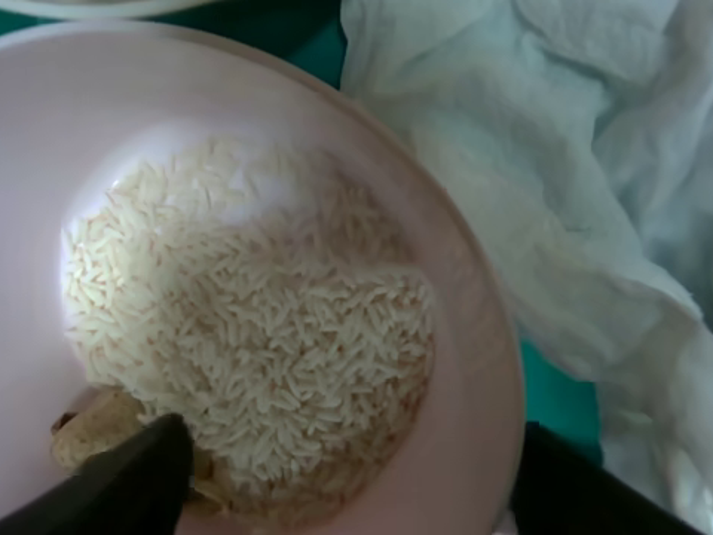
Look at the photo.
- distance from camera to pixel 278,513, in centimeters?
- About 11.9 cm from the camera.
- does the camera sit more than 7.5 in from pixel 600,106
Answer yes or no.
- No.
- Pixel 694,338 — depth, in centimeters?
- The depth is 7.7 cm.
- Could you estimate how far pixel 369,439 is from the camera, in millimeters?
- Looks like 114 mm.
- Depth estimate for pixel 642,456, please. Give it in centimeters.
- I'd estimate 8.8 cm.
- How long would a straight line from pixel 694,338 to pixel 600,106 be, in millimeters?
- approx 42 mm
